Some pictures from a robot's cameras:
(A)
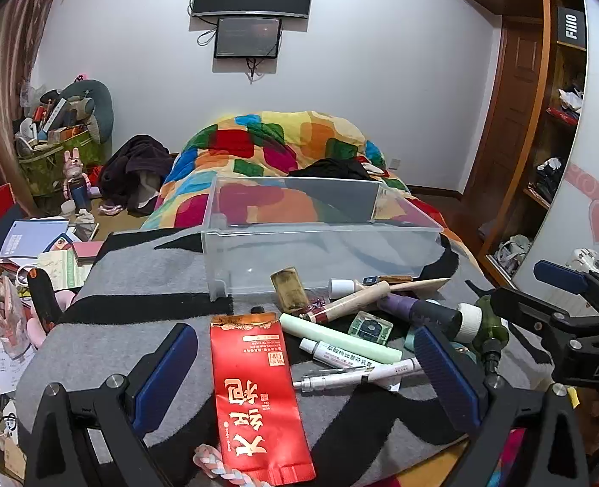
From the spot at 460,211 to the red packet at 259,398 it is 2.45 m.
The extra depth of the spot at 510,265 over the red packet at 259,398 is 1.04 m.
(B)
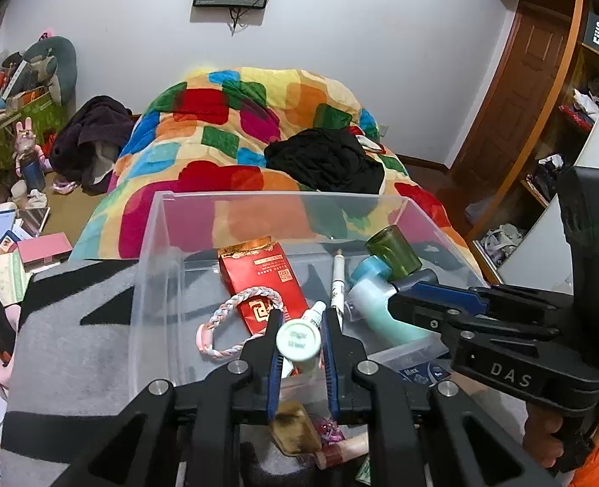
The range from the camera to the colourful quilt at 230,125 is 0.64 m.
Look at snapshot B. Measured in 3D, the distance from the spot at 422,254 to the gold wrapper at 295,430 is 0.21 m.
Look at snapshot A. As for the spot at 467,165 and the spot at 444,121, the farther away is the spot at 467,165.
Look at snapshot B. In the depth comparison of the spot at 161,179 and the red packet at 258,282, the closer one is the red packet at 258,282.
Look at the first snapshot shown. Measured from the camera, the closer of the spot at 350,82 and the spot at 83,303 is the spot at 83,303.
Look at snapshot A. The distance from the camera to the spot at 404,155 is 2.02 m.
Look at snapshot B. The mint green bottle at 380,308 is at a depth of 0.20 m.
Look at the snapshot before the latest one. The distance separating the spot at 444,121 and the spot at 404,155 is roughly 0.50 m.
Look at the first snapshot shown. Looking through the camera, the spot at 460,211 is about 2.05 m away.
